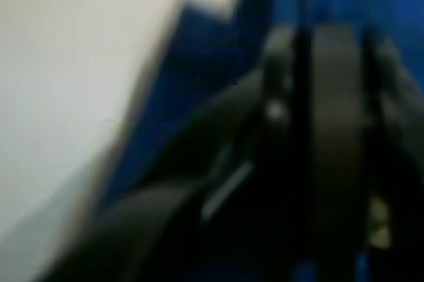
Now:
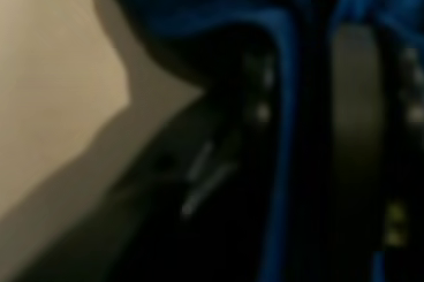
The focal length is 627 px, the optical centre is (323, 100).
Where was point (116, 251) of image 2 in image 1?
on the gripper
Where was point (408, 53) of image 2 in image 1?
on the gripper
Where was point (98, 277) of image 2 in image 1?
on the gripper
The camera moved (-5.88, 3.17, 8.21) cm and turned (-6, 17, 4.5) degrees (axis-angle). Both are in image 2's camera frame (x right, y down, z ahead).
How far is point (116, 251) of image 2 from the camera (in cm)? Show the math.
Same point in image 1: it moves with the camera, so can't triangulate
Estimated depth ≈ 6.9 cm
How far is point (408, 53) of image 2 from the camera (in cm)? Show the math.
Same point in image 1: it moves with the camera, so can't triangulate
Estimated depth ≈ 10.9 cm
